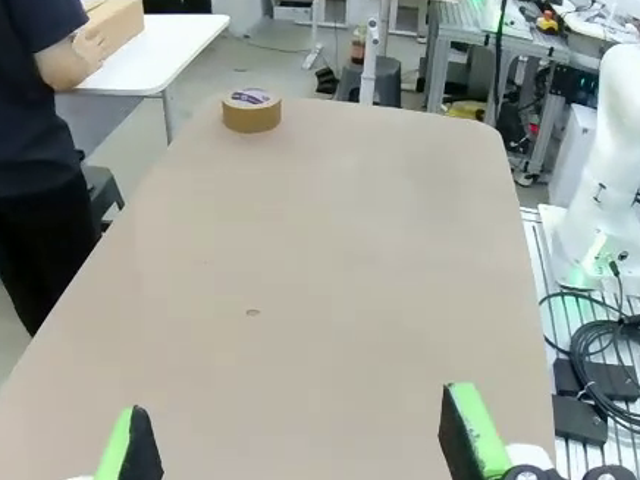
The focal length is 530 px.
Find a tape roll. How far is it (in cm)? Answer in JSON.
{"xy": [250, 109], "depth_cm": 91.1}
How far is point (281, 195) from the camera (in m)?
0.793
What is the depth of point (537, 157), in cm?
236.7
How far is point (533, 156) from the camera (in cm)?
237.5
